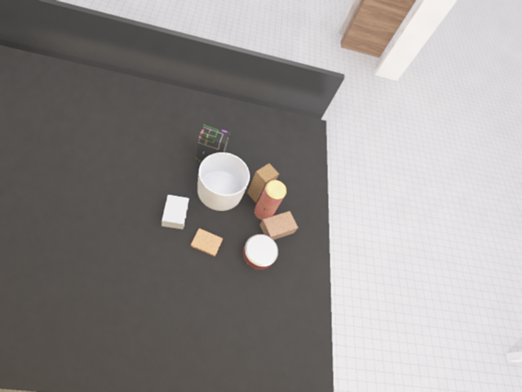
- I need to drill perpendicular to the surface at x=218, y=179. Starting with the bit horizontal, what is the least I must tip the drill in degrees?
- approximately 90 deg
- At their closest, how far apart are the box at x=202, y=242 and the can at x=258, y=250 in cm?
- approximately 5.9 cm
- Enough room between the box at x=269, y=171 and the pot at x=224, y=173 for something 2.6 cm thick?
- no
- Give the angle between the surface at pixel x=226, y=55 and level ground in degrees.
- approximately 90 deg
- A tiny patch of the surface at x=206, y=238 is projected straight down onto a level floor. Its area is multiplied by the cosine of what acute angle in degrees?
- approximately 0 deg
